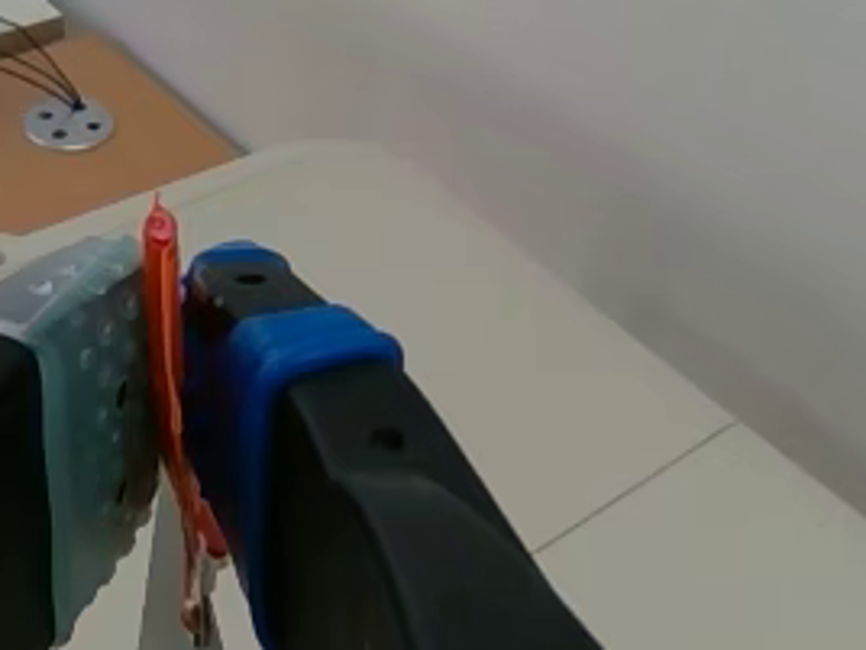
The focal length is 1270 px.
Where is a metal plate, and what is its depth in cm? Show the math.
Location: (59, 124)
Endpoints: (27, 124), (114, 124)
Size in the image = 114 − 27 = 87 px
Real size ≈ 7.3 cm
Distance from the camera = focal length × real size / size in the image = 1270 × 7.3 / 87 = 106.6 cm
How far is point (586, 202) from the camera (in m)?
0.776
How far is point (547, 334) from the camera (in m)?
0.595
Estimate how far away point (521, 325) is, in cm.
60.0
